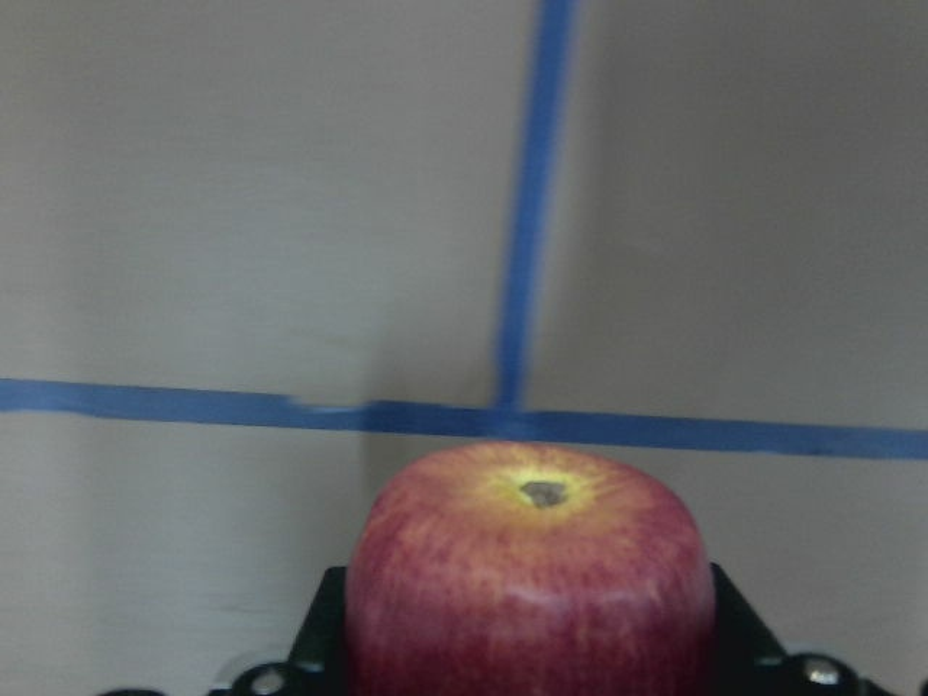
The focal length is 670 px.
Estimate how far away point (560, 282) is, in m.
0.196
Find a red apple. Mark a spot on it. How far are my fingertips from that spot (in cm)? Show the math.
Where the fingertips would meet: at (520, 591), depth ~ 16.0 cm
Red apple: at (516, 569), depth ~ 12.0 cm
Forward = object depth - fingertip depth = 12.0 - 16.0 = -4.0 cm
Right of the fingertips ~ -0.4 cm
Down from the fingertips ~ -1.8 cm
Distance = sqrt(forward**2 + right**2 + down**2) = sqrt((-4.0)**2 + (-0.4)**2 + (-1.8)**2) = 4.4 cm
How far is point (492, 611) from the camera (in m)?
0.116
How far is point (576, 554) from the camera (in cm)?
12.3
